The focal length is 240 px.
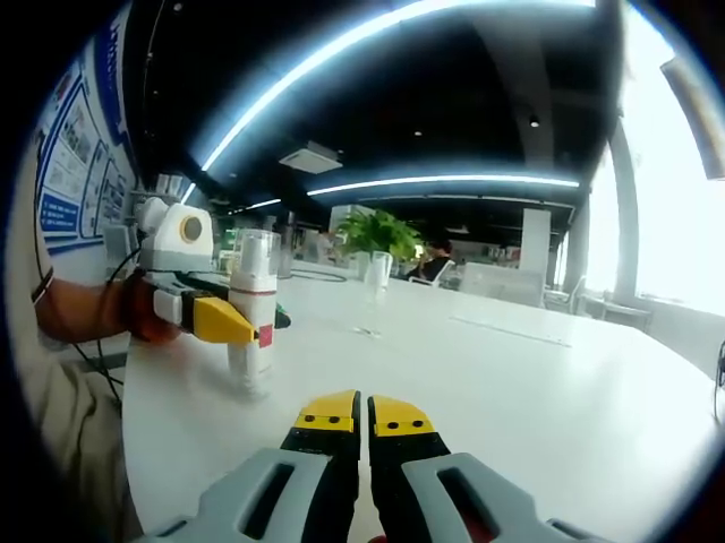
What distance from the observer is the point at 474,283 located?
1.146 meters

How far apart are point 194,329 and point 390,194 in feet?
17.219

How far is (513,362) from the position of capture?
280 millimetres

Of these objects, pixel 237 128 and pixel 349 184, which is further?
pixel 349 184

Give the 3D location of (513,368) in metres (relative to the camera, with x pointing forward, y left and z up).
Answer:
(0.262, -0.188, -0.116)

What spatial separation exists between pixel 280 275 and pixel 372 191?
15.191 feet

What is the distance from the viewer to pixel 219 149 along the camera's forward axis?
3217mm

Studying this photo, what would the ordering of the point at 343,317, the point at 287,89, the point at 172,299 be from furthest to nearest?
1. the point at 287,89
2. the point at 343,317
3. the point at 172,299

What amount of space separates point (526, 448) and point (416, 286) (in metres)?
1.032

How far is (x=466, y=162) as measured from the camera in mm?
3236

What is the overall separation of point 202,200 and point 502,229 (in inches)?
290.11

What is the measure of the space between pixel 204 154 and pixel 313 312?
200.73 inches

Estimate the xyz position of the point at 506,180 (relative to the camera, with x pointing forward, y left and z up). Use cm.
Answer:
(336.1, -230.1, 169.5)

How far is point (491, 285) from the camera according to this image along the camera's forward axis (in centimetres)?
110.0

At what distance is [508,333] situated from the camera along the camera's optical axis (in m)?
0.441

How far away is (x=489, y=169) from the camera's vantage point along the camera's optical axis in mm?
3243

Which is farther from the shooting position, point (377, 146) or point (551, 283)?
point (551, 283)

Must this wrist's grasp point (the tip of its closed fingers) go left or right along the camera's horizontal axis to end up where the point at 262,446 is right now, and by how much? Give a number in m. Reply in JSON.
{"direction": "left", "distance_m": 0.075}

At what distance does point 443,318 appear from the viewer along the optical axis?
1.721ft

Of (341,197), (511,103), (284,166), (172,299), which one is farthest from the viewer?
(341,197)

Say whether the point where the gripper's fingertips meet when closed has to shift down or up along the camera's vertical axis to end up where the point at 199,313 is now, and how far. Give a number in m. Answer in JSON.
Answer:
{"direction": "up", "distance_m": 0.034}

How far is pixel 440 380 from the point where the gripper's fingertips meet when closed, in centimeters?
12.5

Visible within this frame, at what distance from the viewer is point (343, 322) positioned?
40.0 centimetres

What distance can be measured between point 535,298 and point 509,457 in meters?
1.078

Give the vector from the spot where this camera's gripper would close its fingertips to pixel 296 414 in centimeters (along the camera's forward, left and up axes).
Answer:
(1.8, 6.4, -4.0)

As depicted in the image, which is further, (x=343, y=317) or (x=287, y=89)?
(x=287, y=89)

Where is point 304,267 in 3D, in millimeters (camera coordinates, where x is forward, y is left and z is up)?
(1282, 367, 69)
